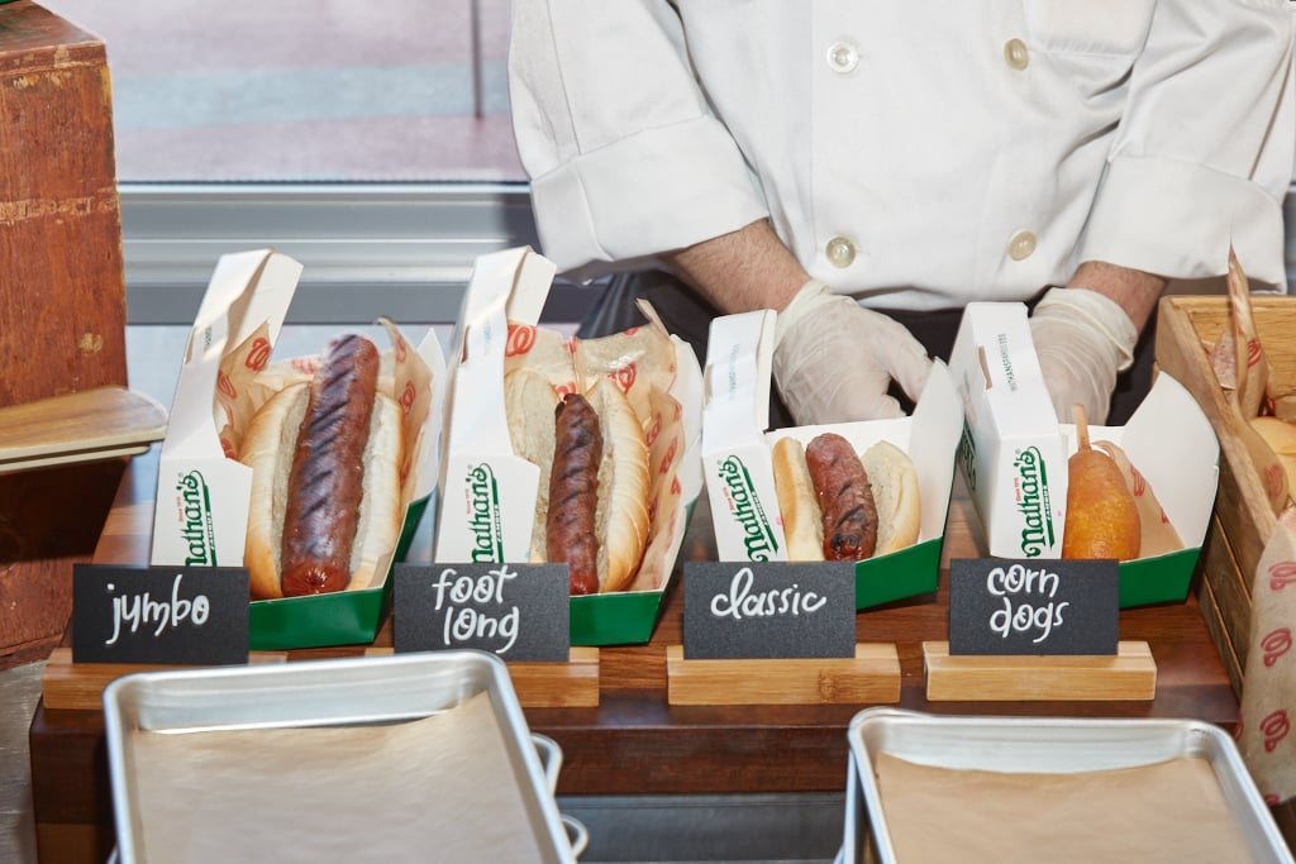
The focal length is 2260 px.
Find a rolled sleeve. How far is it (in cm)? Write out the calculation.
Position in the image: (1185, 222)
Edge pixels: (1094, 206), (1283, 237)
Span in pixels = sqrt((1283 - 1094)^2 + (237 - 206)^2) = 192 px
Physical span ≈ 15.1 cm
Depth = focal length * physical span / span in pixels = 2260 * 15.1 / 192 = 177.7 cm
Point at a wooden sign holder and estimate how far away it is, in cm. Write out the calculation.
Position in the image: (786, 679)
Edge pixels: (666, 682), (897, 677)
Span in pixels = sqrt((897 - 666)^2 + (682 - 677)^2) = 231 px
Physical span ≈ 13.3 cm
Depth = focal length * physical span / span in pixels = 2260 * 13.3 / 231 = 130.1 cm
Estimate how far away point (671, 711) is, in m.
1.29
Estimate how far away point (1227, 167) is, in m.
1.81
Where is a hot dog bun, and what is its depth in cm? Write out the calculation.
Position in the image: (275, 490)
Edge pixels: (280, 596), (379, 394)
Span in pixels = sqrt((379 - 280)^2 + (596 - 394)^2) = 225 px
Physical span ≈ 14.2 cm
Depth = focal length * physical span / span in pixels = 2260 * 14.2 / 225 = 142.6 cm
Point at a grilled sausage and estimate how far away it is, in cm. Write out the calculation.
Position in the image: (329, 469)
Edge pixels: (306, 593), (353, 334)
Span in pixels = sqrt((353 - 306)^2 + (593 - 334)^2) = 263 px
Physical span ≈ 16.4 cm
Depth = focal length * physical span / span in pixels = 2260 * 16.4 / 263 = 140.9 cm
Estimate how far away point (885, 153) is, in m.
1.73
